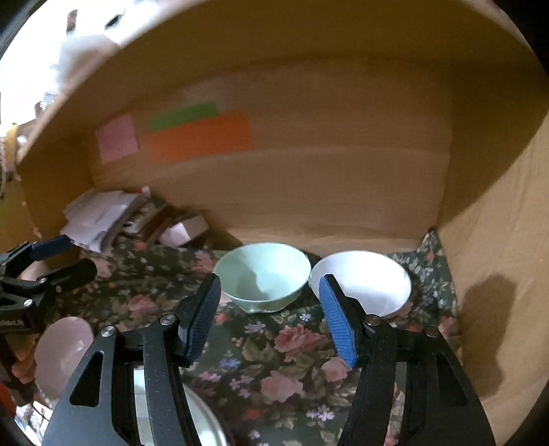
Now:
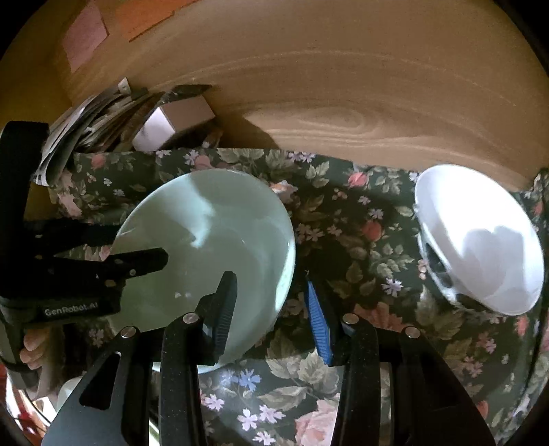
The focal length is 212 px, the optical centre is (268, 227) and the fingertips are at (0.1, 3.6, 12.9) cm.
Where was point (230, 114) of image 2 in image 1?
[219, 228]
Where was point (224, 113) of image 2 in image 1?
[215, 227]
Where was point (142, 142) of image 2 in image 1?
[168, 240]
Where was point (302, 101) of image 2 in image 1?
[261, 222]
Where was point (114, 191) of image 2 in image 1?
[146, 267]
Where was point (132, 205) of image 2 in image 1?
[151, 277]
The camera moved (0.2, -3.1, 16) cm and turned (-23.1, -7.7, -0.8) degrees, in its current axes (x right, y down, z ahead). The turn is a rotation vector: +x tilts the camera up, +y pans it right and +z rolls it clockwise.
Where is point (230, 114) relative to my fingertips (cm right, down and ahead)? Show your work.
Match in image 1: (219, 228)
Lens distortion: too large to triangulate
Depth ≈ 21.6 cm
Right of the camera ≈ -4.4 cm
Down from the camera ≈ -12.9 cm
From the fingertips = (right, down, depth) - fingertips = (-4.4, -12.9, 21.6) - (0.1, 3.6, 12.9) = (-4.5, -16.5, 8.7) cm
Between the fingers? no
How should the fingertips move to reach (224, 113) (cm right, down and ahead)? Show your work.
Match in image 1: (215, 227)
Lens distortion: too large to triangulate
Depth ≈ 21.6 cm
Right of the camera ≈ -5.1 cm
Down from the camera ≈ -13.2 cm
From the fingertips = (right, down, depth) - fingertips = (-5.1, -13.2, 21.6) - (0.1, 3.6, 12.9) = (-5.2, -16.8, 8.7) cm
Between the fingers? no
